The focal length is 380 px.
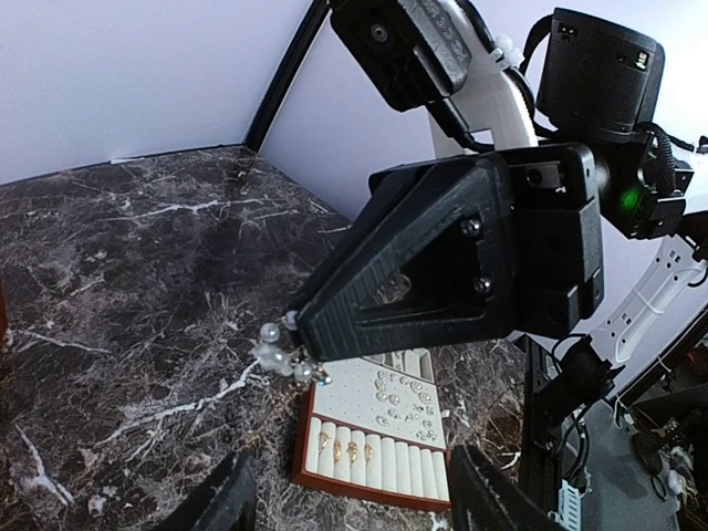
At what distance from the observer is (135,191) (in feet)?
1.499

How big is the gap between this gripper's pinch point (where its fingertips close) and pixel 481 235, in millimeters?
82

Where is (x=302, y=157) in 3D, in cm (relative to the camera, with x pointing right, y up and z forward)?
(-9.2, 23.8, 80.3)

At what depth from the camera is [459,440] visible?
1.302ft

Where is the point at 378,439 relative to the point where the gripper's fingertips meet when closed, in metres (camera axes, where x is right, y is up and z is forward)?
(0.029, -0.104, 0.230)

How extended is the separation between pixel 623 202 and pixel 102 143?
62.4 cm

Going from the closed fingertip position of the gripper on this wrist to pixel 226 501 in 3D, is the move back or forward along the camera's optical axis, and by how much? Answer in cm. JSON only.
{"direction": "back", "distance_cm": 2.8}

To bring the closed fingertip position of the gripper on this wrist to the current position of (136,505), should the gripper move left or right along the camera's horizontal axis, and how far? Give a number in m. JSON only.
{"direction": "left", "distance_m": 0.145}

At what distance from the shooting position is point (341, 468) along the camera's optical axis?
281mm

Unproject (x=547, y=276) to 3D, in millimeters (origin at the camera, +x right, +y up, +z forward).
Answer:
(73, -3, 123)

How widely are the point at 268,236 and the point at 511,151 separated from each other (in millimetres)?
443

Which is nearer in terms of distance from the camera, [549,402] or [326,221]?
[549,402]

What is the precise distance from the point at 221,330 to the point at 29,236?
240 mm

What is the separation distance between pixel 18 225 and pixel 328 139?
60.3 cm

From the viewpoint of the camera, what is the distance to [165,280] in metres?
0.373

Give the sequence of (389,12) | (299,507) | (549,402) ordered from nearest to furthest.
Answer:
(389,12) < (299,507) < (549,402)

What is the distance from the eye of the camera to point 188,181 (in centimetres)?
54.0

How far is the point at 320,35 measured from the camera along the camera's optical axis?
0.696 metres

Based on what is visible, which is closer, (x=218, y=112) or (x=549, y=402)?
(x=549, y=402)

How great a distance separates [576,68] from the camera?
137 mm

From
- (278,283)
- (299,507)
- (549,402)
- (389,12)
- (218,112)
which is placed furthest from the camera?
(218,112)

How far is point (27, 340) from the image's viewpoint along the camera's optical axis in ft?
0.768

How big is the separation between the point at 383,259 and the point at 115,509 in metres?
0.244

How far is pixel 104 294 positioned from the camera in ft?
1.035

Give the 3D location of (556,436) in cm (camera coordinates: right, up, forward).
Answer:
(32.0, -25.6, 47.3)

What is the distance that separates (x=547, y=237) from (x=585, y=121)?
0.080 m

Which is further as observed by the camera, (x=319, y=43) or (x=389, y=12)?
(x=319, y=43)
